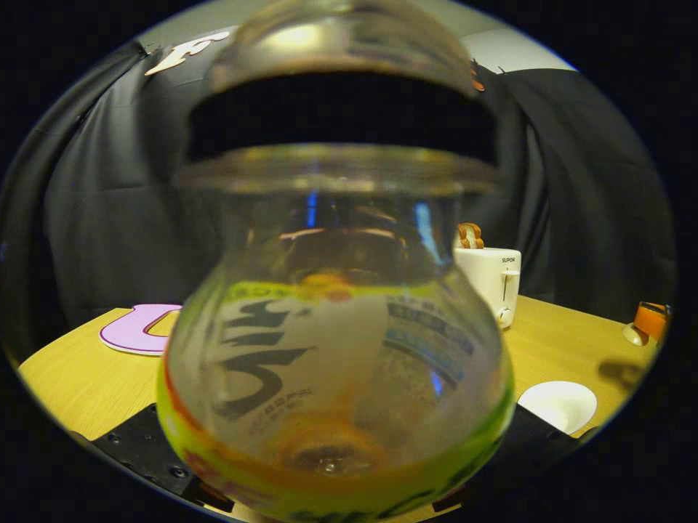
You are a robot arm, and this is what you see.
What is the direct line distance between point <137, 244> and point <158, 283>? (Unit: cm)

It comes to 14 centimetres.

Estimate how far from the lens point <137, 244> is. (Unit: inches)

Around 18 inches.

